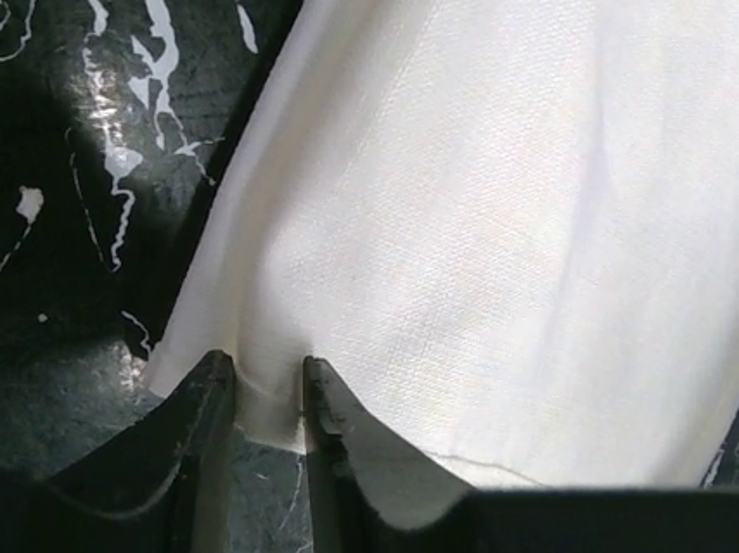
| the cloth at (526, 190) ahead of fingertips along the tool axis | 6 centimeters |
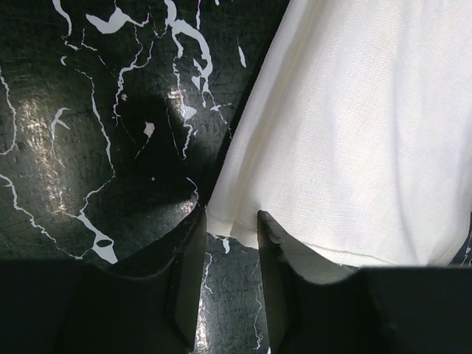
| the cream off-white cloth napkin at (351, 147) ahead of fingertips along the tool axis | 6 centimeters |
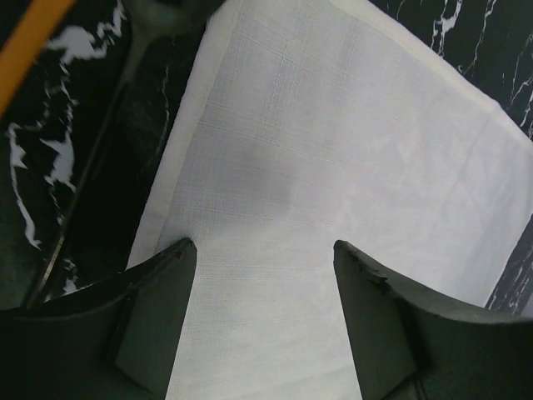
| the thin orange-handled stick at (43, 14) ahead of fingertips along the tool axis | 2 centimeters |
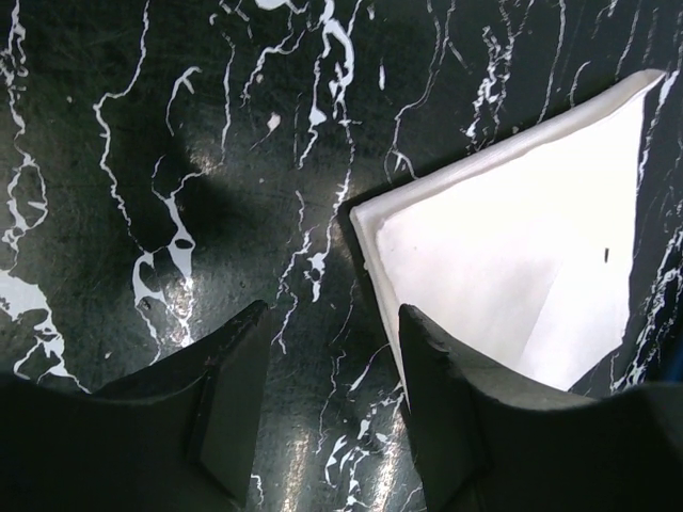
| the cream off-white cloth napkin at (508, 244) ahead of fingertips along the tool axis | 10 centimeters |
